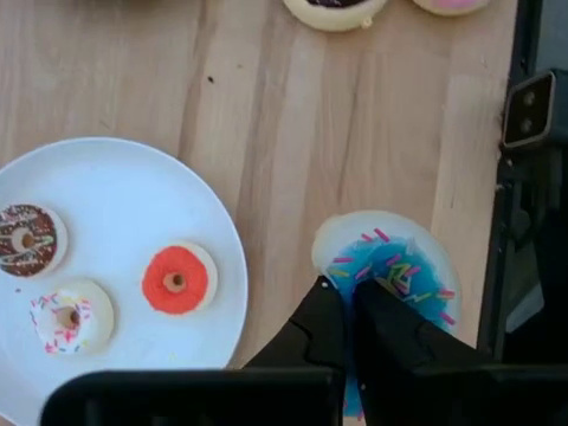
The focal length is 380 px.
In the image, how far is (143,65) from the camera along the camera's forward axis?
0.916 ft

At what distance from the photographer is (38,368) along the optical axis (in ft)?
0.824

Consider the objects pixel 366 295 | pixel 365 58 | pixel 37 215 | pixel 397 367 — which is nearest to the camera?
pixel 397 367

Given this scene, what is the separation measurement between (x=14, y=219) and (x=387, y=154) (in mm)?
255

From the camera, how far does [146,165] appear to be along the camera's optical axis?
26.2 cm

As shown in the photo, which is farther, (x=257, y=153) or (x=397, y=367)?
(x=257, y=153)

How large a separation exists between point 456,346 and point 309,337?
25mm

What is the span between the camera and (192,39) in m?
0.280

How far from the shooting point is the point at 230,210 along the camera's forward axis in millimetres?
274

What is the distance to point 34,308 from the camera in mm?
250

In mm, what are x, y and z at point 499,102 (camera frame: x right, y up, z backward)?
(161, 82, -276)

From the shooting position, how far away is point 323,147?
276mm

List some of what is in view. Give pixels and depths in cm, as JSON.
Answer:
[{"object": "small blue sprinkled donut", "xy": [394, 251], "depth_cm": 9.8}]

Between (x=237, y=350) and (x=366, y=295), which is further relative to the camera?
(x=237, y=350)

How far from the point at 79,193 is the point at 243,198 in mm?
110

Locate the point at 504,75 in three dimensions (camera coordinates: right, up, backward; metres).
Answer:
(0.165, 0.103, -0.277)

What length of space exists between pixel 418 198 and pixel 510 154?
0.072 m

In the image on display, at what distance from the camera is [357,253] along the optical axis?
0.318 ft
